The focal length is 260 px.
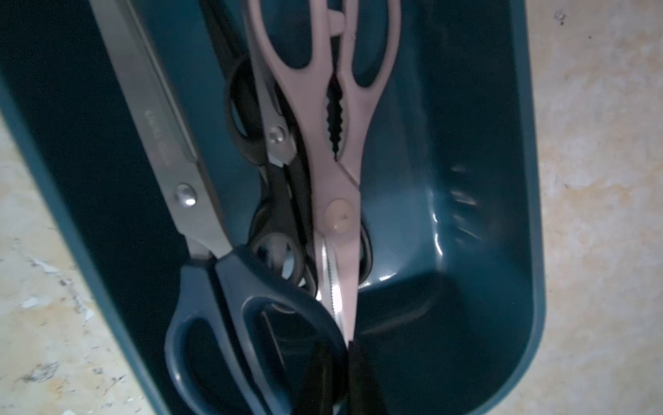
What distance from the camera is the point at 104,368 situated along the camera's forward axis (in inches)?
6.62

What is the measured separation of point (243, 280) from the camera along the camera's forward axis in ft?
0.28

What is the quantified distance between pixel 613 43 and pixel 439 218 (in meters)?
0.14

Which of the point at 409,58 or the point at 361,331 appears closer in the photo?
the point at 409,58

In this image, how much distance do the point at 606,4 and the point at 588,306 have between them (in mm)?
184

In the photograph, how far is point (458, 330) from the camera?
147 mm

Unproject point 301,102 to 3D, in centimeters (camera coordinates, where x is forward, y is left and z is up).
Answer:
(12.1, 1.4, 4.6)

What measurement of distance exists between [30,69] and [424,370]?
0.646 feet

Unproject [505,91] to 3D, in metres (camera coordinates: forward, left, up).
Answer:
(0.095, -0.065, 0.040)

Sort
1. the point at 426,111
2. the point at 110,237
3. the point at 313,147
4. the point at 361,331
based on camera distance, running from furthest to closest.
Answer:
the point at 361,331, the point at 426,111, the point at 313,147, the point at 110,237

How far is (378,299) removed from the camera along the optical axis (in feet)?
0.55

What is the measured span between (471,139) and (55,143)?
6.28 inches

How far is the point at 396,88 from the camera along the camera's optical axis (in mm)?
143

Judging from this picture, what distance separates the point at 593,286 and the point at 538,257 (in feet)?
0.45

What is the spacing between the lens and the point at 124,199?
0.10 meters

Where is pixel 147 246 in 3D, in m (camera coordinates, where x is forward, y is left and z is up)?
(0.109, 0.077, -0.015)

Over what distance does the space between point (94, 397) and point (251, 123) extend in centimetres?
20.0

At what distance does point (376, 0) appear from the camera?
0.441ft

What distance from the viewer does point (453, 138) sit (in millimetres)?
134

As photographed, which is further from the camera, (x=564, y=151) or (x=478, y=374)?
(x=564, y=151)

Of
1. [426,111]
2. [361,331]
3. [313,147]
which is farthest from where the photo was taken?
[361,331]

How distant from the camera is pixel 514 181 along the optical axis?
10.2 centimetres

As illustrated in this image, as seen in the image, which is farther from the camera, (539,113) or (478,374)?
(539,113)
